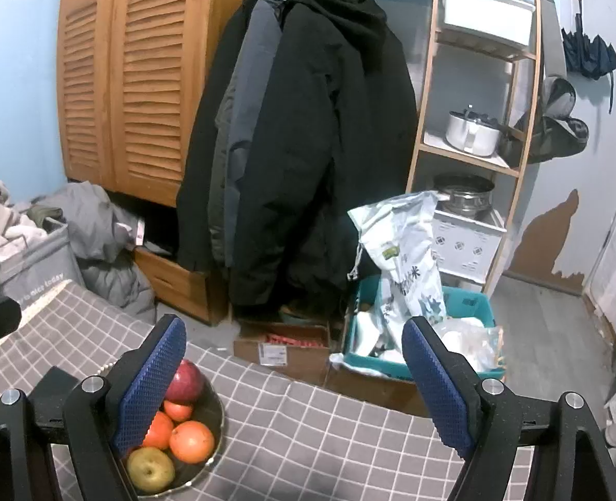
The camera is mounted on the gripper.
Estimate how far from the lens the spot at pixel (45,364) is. approx. 42.0 centimeters
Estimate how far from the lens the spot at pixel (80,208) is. approx. 77.5 centimeters
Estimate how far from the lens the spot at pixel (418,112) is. approx. 90.5 centimeters
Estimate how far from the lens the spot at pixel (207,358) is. approx. 51.0 centimeters
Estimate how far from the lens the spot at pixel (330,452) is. approx. 39.7 centimeters
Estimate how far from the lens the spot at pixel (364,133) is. approx. 62.0 centimeters
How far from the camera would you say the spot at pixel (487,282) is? approx. 77.5 centimeters
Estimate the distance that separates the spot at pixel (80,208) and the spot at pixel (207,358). approx. 65.0 centimeters
